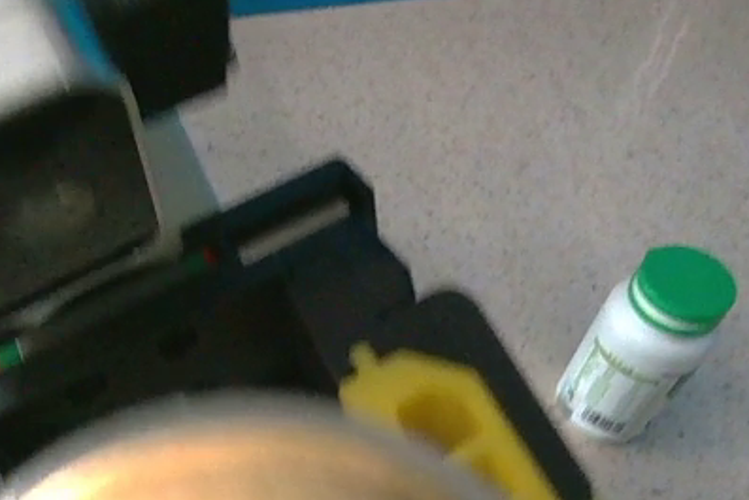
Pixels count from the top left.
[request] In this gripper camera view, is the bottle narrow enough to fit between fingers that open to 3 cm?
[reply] Nope.
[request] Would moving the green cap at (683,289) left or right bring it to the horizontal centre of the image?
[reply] left
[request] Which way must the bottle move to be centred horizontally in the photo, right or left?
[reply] left
